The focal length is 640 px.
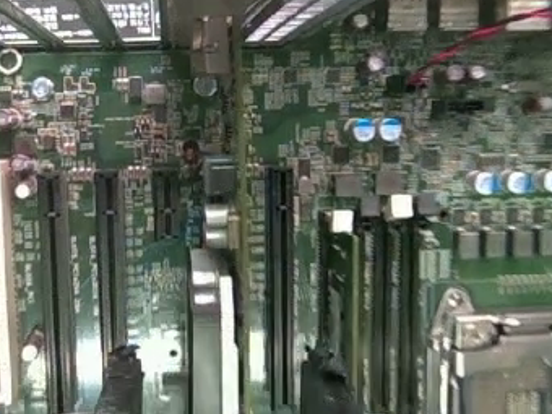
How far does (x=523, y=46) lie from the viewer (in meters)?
0.244

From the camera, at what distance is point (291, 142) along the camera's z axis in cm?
23.6

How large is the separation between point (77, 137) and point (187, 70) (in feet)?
0.152

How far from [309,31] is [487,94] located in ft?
0.260

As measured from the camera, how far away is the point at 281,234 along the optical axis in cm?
23.6

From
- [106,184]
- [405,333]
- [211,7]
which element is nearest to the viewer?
[211,7]

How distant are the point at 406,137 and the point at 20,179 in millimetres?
141

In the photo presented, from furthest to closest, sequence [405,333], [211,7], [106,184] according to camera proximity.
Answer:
[405,333]
[106,184]
[211,7]

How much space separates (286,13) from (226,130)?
0.234ft

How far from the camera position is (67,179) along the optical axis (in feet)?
0.730

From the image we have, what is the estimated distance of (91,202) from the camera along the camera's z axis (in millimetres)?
226

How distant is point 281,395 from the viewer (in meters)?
0.245

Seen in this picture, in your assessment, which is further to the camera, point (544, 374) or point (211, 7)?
point (544, 374)

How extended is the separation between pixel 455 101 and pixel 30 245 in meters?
0.161

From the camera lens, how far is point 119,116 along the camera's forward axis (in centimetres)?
22.4

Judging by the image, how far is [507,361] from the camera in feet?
0.838

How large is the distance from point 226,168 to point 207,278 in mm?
30

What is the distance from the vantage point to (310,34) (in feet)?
0.711

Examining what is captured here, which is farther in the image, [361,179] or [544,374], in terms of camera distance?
[544,374]

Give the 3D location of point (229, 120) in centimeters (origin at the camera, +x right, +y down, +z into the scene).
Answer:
(-1.6, -2.8, 21.0)

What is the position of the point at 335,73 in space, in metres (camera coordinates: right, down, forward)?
(0.021, -0.048, 0.234)

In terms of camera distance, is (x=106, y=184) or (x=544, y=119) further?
(x=544, y=119)

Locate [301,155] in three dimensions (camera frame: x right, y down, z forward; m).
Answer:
(0.009, -0.019, 0.237)
